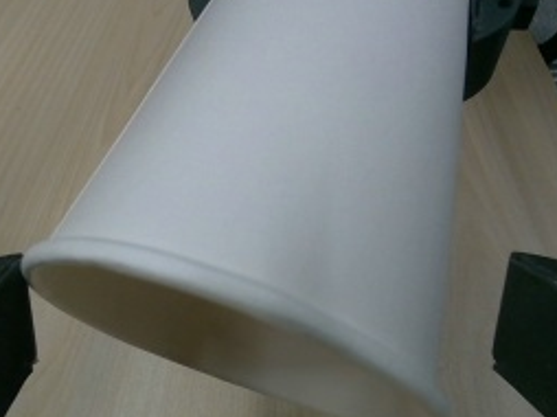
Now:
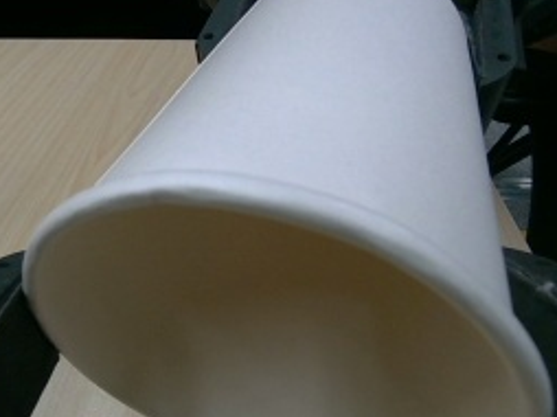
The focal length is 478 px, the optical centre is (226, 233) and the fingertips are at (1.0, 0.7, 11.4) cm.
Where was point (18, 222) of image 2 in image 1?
[59, 163]
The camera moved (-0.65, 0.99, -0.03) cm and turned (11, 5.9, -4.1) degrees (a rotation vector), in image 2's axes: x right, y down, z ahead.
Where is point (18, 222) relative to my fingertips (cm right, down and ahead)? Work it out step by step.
Same point in image 1: (59, 163)
Lens distortion: small
Corrected for the turn = (59, 163) rotated by (-11, -5.9, 4.1) degrees = (6, 240)
Disparity in y = 240 - 222 = 18 px
Pixels from centre = 240 - 233 = 7 px
Depth = (focal length · move down - pixels from centre · move ahead) / disparity = (478 · 0.99 - 7 · (-0.03)) / 18 = (473.22 - (-0.21)) / 18 = 473.43 / 18 = 26.3 cm
Right of the camera = (x - centre x) · depth / focal length = (18 - 226) · 26.3 / 478 = -11.4 cm
Down from the camera = (y - centre y) · depth / focal length = (222 - 233) · 26.3 / 478 = -0.6 cm
From the fingertips = (right, down, depth) - fingertips = (-11.4, -0.6, 26.3) - (1.0, 0.7, 11.4) = (-12.4, -1.3, 14.9) cm
Between the fingers? no
